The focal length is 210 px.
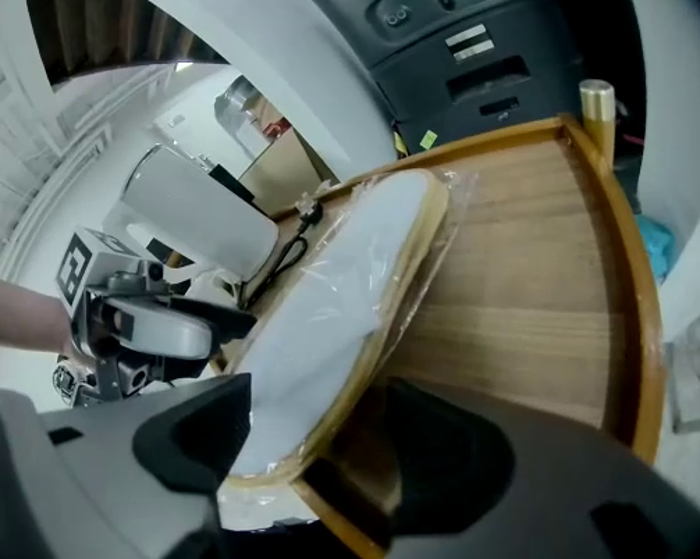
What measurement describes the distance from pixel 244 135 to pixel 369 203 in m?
1.408

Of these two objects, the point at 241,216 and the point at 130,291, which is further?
the point at 241,216

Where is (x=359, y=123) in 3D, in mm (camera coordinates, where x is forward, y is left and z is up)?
(636, -49, 540)

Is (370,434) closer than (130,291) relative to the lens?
Yes

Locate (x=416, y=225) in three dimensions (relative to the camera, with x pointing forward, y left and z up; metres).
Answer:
(0.143, -0.047, 0.037)

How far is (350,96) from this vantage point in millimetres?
600

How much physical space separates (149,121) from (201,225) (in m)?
3.646

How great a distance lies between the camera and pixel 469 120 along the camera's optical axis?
0.453 metres

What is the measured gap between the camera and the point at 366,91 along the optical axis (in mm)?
667

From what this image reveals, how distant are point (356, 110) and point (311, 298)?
0.768 metres

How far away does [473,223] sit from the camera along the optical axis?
137mm

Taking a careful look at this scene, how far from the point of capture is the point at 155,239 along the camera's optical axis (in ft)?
1.266

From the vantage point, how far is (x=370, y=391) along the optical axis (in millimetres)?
122

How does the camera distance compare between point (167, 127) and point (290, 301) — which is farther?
point (167, 127)

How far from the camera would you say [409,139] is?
605 millimetres

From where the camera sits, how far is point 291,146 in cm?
60.7

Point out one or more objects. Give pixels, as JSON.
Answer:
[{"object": "slippers", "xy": [341, 313]}]
